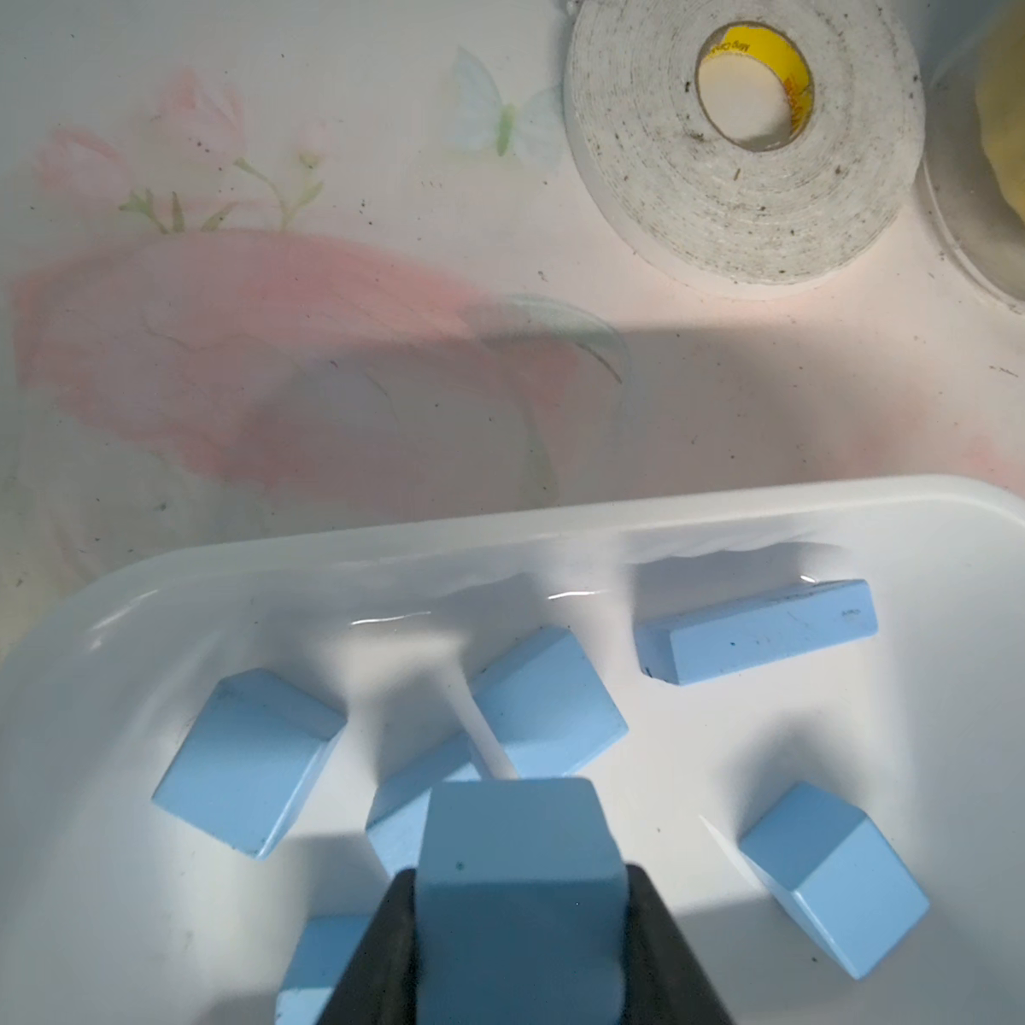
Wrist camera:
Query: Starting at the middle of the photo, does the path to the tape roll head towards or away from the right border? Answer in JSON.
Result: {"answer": "towards"}
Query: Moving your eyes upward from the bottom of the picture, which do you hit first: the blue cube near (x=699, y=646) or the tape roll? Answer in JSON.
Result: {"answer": "the blue cube"}
